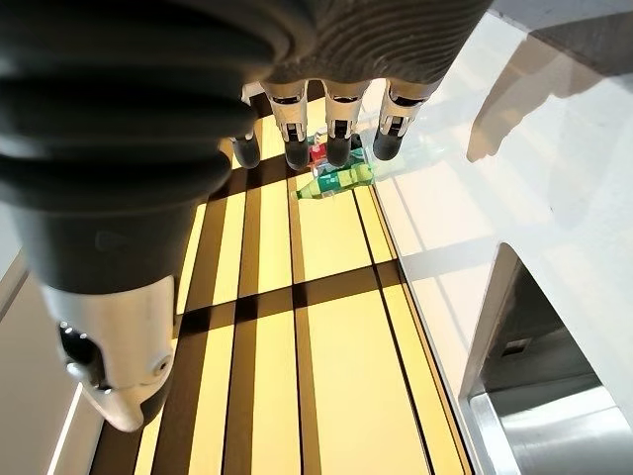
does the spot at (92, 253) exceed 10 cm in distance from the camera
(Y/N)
N
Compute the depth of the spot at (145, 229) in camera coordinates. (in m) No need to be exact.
0.06
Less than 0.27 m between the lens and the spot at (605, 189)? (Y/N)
Y
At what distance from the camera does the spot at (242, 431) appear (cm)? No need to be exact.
74
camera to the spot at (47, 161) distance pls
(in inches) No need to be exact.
2
